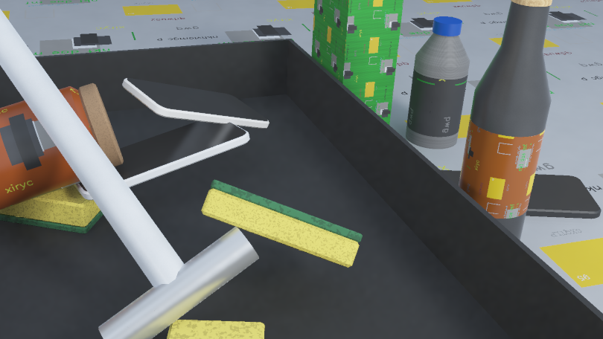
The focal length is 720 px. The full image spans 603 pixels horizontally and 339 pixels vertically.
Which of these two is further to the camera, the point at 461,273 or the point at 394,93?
the point at 394,93

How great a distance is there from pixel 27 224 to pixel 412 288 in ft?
1.10

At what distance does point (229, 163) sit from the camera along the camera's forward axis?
748mm

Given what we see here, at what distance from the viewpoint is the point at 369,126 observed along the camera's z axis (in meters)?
0.70

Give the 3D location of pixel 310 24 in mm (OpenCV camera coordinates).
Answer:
(14, -246, 1220)

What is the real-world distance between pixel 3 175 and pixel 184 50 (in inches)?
13.42

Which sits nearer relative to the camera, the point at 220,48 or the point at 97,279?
the point at 97,279

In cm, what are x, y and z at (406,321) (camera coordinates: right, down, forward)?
(7.8, 11.3, 53.5)

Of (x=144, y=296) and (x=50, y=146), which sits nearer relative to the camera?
(x=144, y=296)

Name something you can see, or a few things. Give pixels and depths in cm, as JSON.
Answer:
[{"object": "bottle", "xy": [511, 113], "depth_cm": 55.8}, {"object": "sponge", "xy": [281, 224], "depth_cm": 48.7}, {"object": "box", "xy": [359, 40], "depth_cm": 76.1}, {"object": "phone", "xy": [193, 104], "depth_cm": 67.0}]

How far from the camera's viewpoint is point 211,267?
468mm

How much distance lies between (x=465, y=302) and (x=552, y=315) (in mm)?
91

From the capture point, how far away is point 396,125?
861 mm

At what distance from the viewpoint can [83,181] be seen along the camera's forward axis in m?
0.51

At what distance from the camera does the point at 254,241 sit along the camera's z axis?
0.62 metres

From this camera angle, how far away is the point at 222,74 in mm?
882

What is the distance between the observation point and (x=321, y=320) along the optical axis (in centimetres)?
53.2

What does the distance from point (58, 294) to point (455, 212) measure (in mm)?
313
